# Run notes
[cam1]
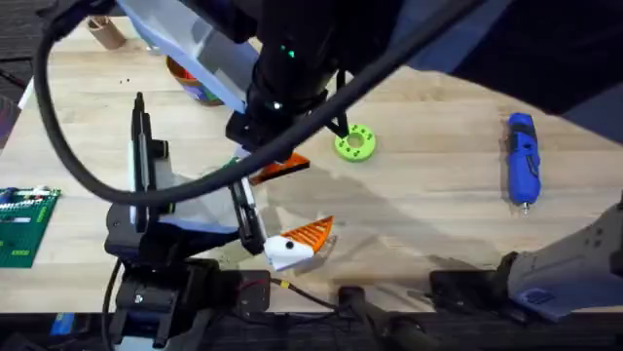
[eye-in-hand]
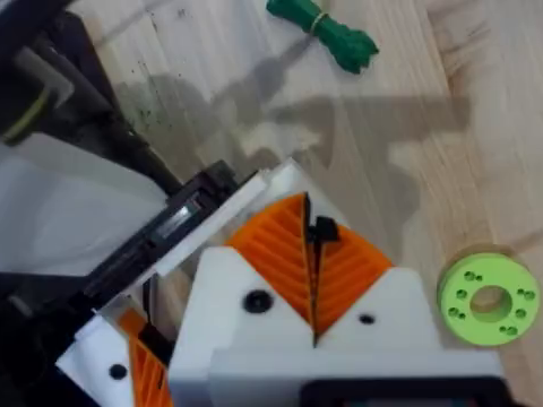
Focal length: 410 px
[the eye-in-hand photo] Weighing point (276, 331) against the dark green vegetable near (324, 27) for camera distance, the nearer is point (276, 331).
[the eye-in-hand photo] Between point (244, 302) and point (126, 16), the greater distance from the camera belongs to point (126, 16).
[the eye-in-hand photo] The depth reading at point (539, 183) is 35.2 cm.
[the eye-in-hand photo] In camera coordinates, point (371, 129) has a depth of 36.4 cm.
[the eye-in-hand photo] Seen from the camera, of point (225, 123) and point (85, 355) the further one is point (225, 123).
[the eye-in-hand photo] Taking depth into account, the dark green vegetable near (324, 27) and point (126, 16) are 17.8 cm apart.
